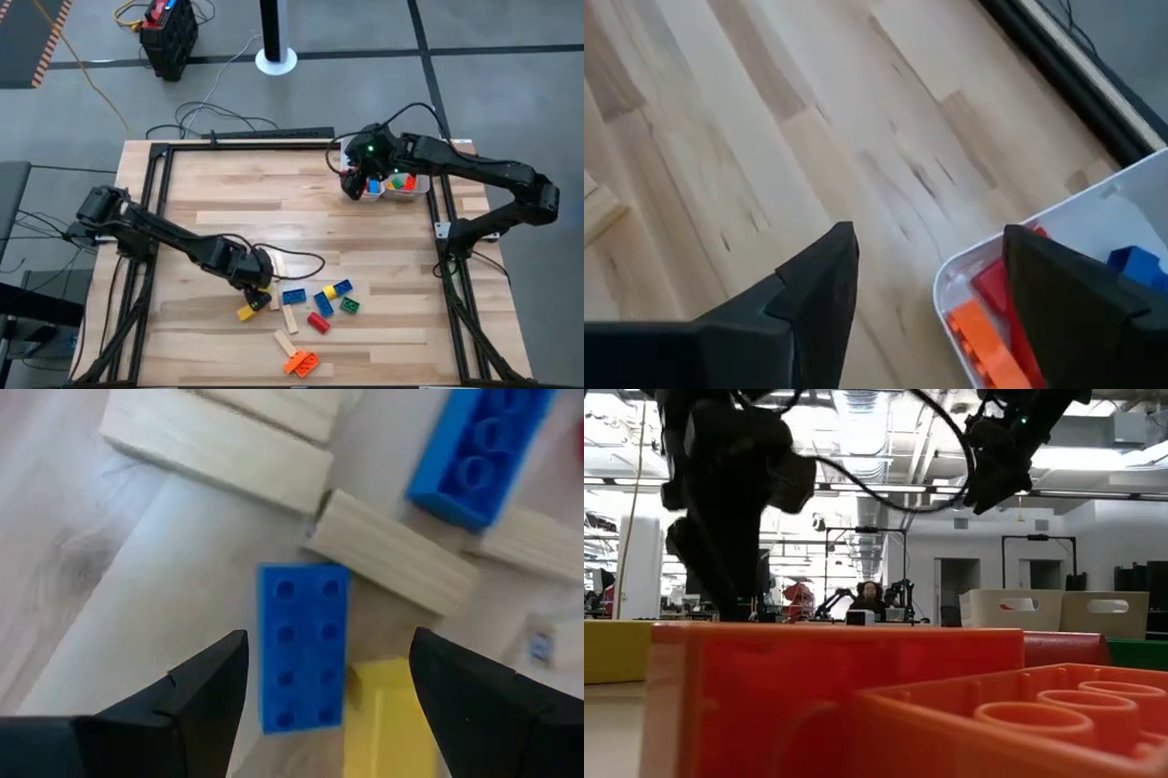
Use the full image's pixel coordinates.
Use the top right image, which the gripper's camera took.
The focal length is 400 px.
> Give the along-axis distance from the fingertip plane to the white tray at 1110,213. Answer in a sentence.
In the pointing direction, the distance still to close between the jaws and the white tray at 1110,213 is 7.2in.
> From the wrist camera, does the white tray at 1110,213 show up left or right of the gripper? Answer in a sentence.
To bring the tool in line with the white tray at 1110,213, nudge it right.
